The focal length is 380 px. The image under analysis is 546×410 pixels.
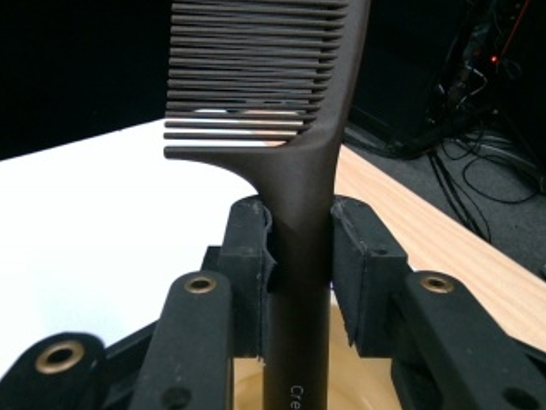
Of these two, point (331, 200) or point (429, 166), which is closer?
point (331, 200)

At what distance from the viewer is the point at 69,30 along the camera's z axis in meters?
0.39

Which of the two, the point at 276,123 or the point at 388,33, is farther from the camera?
the point at 388,33

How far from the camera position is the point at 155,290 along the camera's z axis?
25.4cm

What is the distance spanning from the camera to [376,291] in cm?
7.5

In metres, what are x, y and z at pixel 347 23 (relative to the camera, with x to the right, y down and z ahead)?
(0.019, -0.046, 0.095)

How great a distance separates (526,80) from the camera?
4.655 ft

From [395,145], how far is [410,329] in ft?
5.13

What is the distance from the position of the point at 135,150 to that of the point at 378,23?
1345 mm

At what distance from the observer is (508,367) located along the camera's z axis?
51 mm

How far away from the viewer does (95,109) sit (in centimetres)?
44.8

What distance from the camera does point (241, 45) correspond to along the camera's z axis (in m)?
0.10

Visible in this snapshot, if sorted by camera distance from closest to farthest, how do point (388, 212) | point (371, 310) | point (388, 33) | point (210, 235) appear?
1. point (371, 310)
2. point (210, 235)
3. point (388, 212)
4. point (388, 33)

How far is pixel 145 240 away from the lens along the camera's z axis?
287 millimetres

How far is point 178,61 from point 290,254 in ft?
0.19

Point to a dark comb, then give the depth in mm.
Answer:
(281, 102), 96 mm

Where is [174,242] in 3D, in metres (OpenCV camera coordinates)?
(-0.076, 0.029, 0.288)

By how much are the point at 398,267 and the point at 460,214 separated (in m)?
1.39
